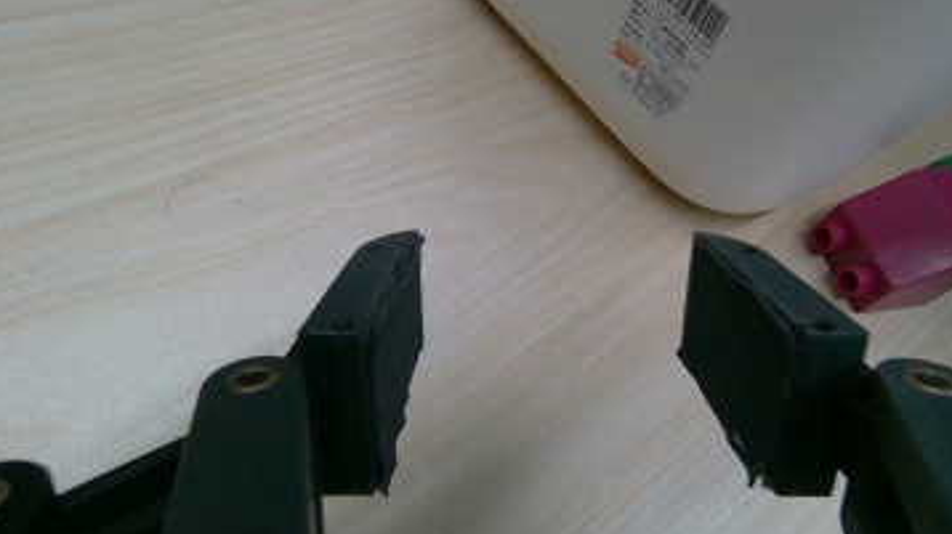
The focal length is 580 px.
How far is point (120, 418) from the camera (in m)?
0.120
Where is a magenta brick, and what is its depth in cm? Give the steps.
Position in the image: (908, 240)
Edges: (877, 186), (936, 296)
Size in pixels = √((936 − 877)² + (296 − 186)²) = 125 px
Actual size ≈ 3.7 cm
Distance from the camera = focal length × actual size ÷ size in pixels = 580 × 3.7 ÷ 125 = 17.2 cm
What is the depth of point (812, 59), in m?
0.128
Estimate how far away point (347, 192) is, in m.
0.162
